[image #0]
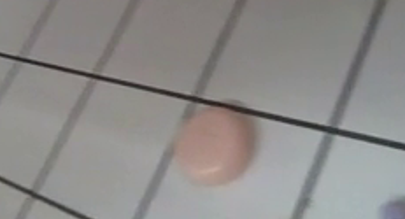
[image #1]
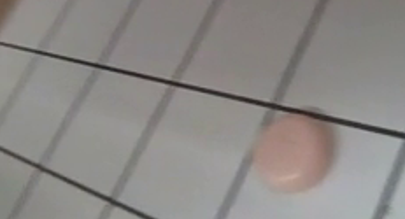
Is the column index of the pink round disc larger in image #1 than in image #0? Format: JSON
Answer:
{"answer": "yes"}
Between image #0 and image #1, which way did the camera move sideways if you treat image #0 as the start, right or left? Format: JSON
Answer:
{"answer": "left"}
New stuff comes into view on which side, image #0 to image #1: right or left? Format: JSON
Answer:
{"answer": "left"}
